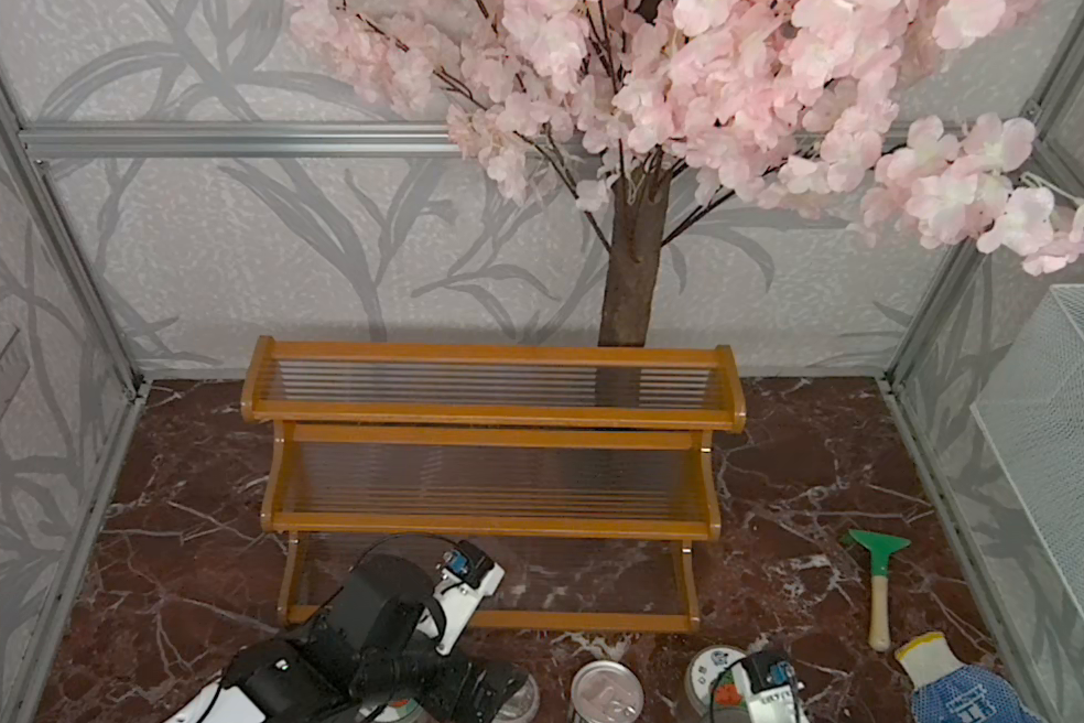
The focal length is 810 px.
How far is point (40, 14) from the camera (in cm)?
86.7
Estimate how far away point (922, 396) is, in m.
1.23
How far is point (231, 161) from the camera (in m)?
1.00
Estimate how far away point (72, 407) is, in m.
1.13
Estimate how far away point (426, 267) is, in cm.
113.4
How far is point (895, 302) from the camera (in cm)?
118.3
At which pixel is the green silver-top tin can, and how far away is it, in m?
(606, 695), 0.854 m
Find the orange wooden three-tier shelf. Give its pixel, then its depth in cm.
(583, 472), 113.0 cm
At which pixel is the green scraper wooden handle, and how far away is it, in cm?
(882, 549), 100.3 cm
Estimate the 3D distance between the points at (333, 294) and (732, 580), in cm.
66.9
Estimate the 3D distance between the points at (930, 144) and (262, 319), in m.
0.92
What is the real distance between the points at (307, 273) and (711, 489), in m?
0.63
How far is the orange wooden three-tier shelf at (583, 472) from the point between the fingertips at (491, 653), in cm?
40.0
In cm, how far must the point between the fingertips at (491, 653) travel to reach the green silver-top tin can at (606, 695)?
15.1
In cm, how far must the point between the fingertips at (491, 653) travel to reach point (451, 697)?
10.5
